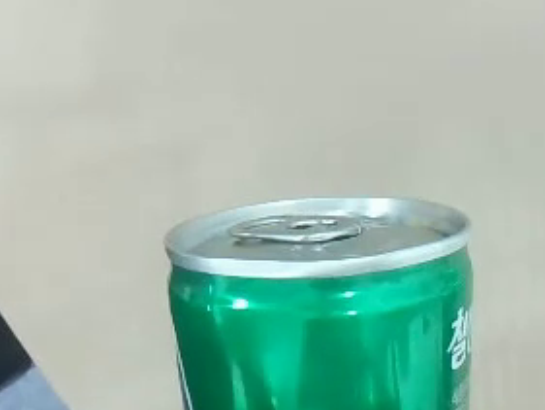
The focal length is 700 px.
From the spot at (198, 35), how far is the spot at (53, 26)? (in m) 0.083 m
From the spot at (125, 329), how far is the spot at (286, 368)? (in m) 0.324 m
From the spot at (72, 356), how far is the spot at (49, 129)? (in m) 0.140 m
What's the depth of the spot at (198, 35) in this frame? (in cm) 35.4 cm
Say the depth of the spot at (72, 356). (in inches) 16.4 in
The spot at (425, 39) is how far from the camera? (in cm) 33.5 cm
